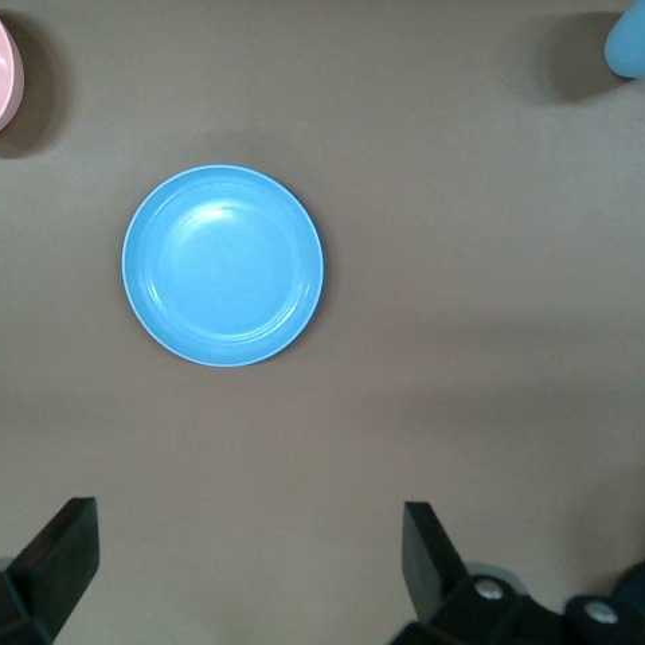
Quick check: width of the blue plate at x=222, y=254? Round it.
Just about 20 centimeters.
Work out how far the blue plate at x=222, y=254 is from the camera's viewpoint. Round it.
53 centimeters.
